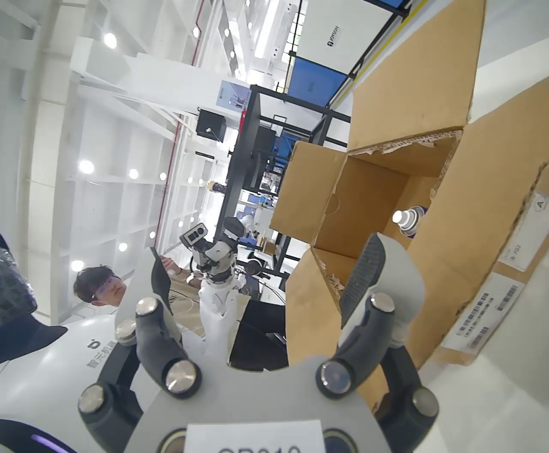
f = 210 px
Along the optical axis, pixel 381,174 is offset behind pixel 73,381 by 15.9 centimetres.
The Euclidean distance from the purple spray can located at 407,220 to pixel 292,98 measures 82.7 centimetres.
Behind pixel 442,129, at a greater camera distance, sits pixel 165,74, by 337.8 centimetres.
Relative to the camera, the purple spray can located at 407,220 sits at a depth of 27.8 centimetres.
